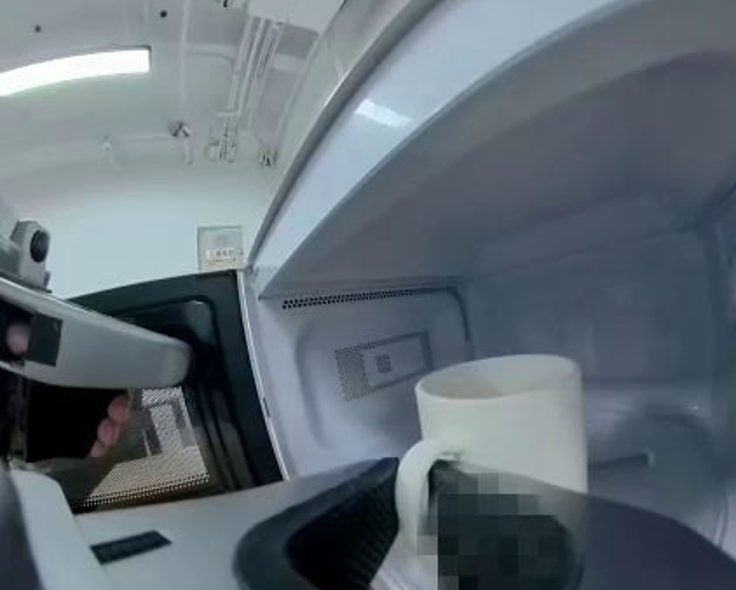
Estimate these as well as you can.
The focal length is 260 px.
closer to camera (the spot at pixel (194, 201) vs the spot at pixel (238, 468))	the spot at pixel (238, 468)
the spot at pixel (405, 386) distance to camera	12 inches
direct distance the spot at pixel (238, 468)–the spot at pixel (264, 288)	6 inches
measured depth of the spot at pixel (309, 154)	4 inches
